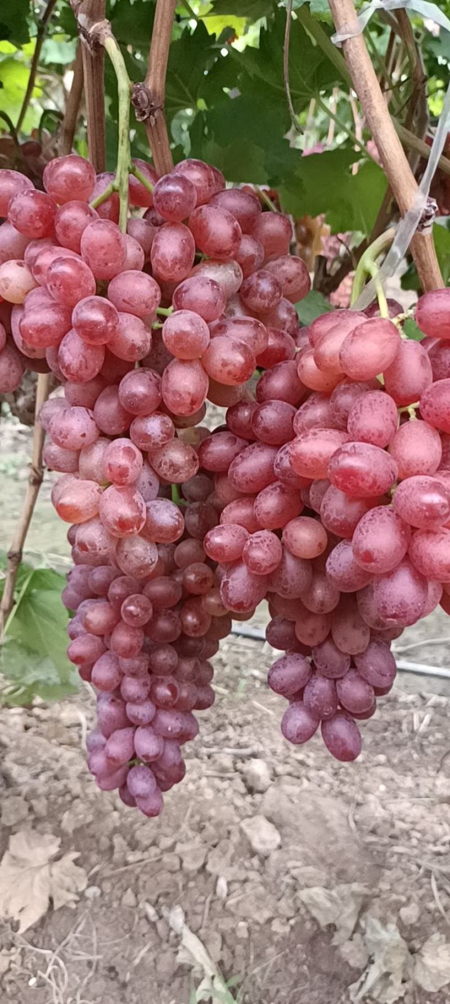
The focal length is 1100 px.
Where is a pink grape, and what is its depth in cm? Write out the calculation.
Location: (379, 540)
Edges: (373, 572), (388, 508)
Size in the image = √((388 - 373)² + (572 - 508)²) = 66 px
Actual size ≈ 2.5 cm
Depth = focal length × actual size / size in the image = 1100 × 2.5 / 66 = 41.7 cm
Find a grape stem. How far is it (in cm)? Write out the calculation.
Location: (122, 126)
Edges: (111, 32), (125, 231)
Size in the image = √((125 - 111)² + (231 - 32)²) = 199 px
Actual size ≈ 8.4 cm
Depth = focal length × actual size / size in the image = 1100 × 8.4 / 199 = 46.4 cm
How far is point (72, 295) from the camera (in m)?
0.46
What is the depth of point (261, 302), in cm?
49.1
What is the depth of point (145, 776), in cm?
67.5
